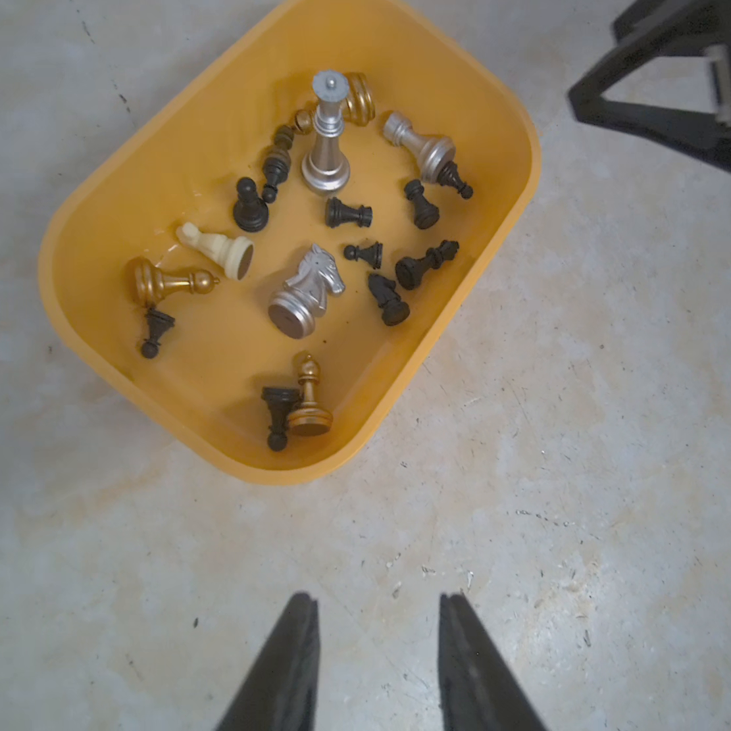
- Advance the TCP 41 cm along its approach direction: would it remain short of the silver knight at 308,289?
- nope
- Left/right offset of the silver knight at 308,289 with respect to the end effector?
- left: 3.0 cm
